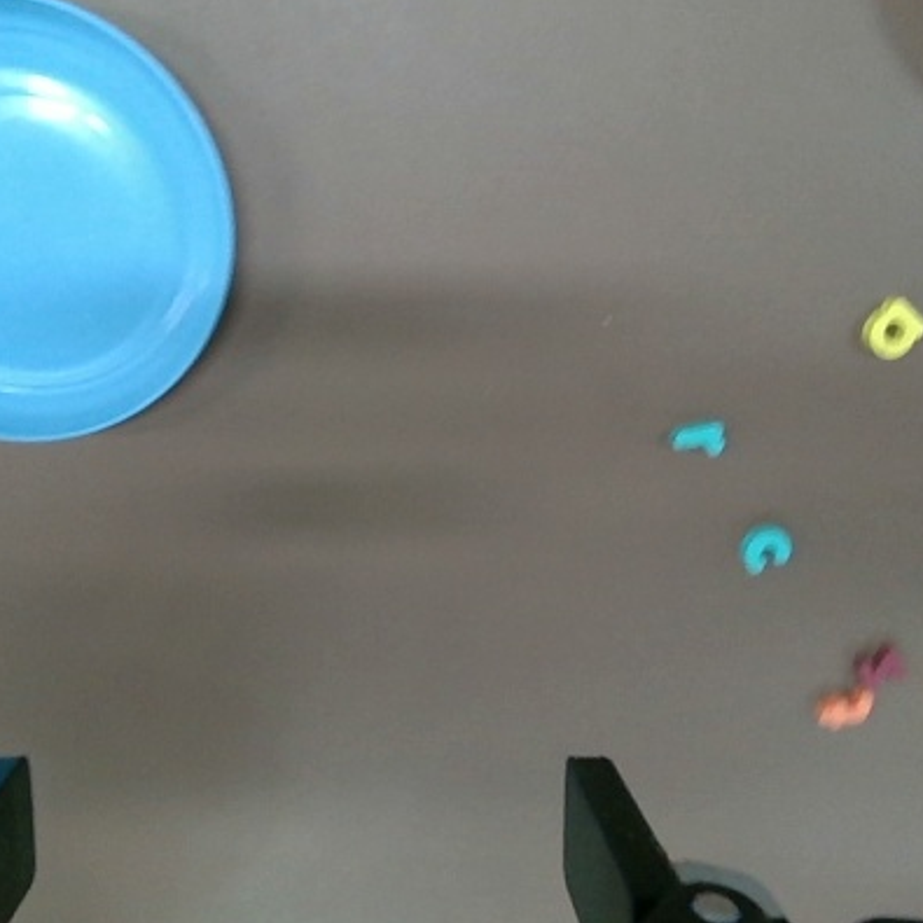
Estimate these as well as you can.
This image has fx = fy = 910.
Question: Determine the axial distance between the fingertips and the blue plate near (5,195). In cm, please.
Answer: About 26.2 cm.

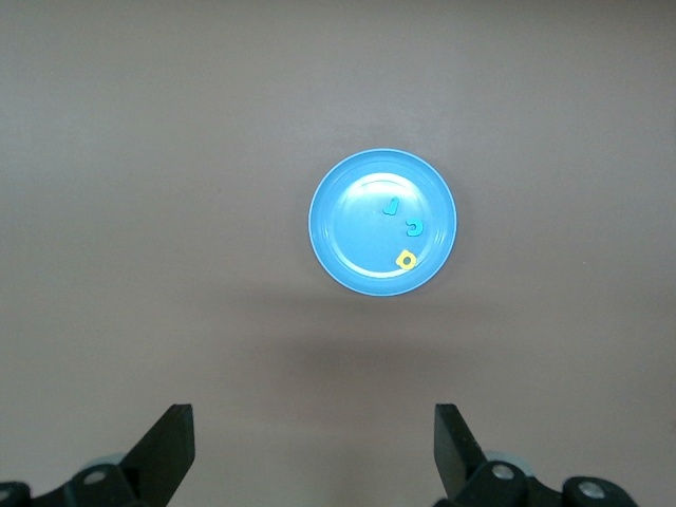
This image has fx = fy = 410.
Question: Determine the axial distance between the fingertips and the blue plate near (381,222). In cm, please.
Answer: About 41.0 cm.

